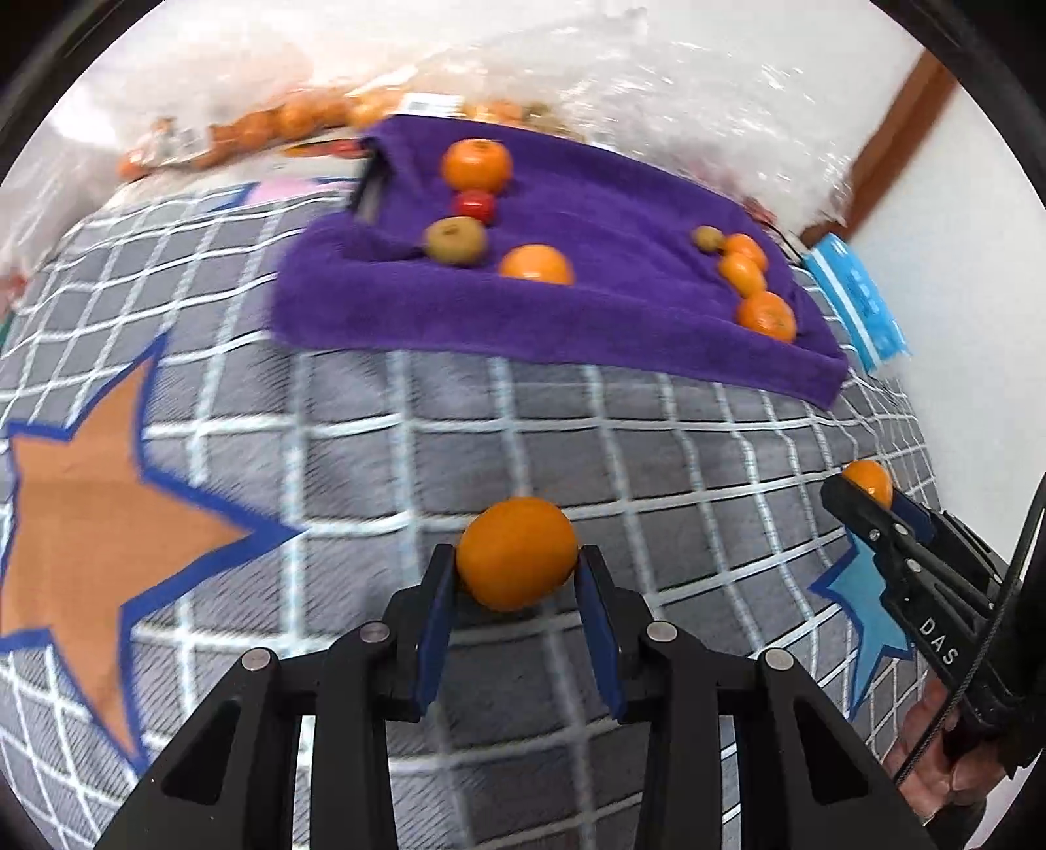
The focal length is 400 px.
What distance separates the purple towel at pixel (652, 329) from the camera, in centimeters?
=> 16.8 centimeters.
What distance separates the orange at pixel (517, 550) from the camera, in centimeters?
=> 10.4 centimeters.
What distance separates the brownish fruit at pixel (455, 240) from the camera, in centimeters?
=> 16.7 centimeters.
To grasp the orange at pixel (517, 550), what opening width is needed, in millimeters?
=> 34 millimeters.
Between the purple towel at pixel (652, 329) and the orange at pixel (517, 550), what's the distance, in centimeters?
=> 12.0 centimeters.
